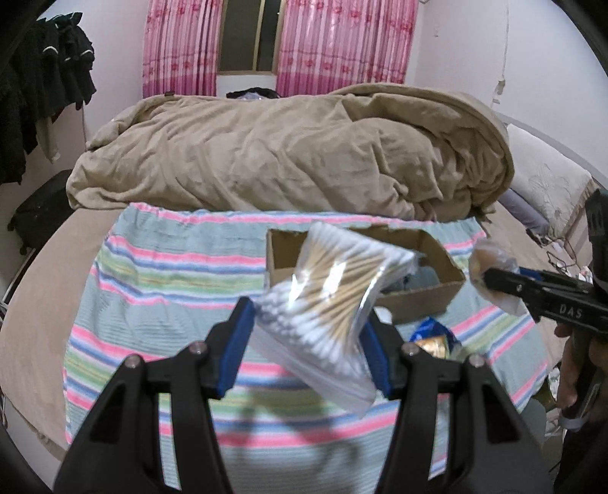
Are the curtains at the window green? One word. No
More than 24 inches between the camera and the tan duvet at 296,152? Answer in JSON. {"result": false}
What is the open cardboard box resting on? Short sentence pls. The box is on a striped cloth spread over the bed.
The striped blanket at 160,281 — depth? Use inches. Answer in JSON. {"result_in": 11.7}
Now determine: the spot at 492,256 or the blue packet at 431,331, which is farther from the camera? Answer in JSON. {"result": "blue packet"}
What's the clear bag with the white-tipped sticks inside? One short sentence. It's a plastic bag of cotton swabs.
